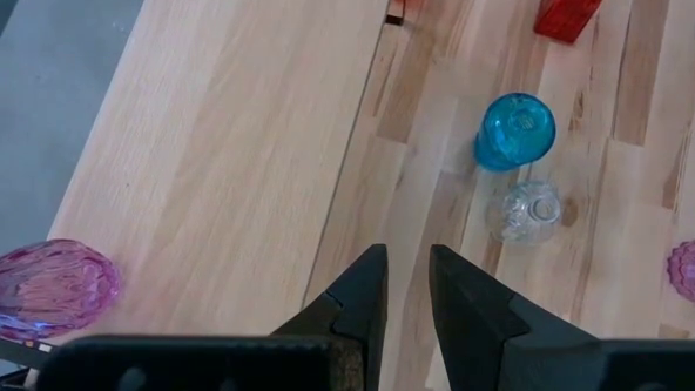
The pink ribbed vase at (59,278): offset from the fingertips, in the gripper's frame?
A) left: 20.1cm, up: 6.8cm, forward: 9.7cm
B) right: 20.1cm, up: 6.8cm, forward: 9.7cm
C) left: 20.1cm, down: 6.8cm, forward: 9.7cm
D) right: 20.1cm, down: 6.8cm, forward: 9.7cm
C
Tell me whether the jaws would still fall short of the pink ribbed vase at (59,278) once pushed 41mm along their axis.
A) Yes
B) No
A
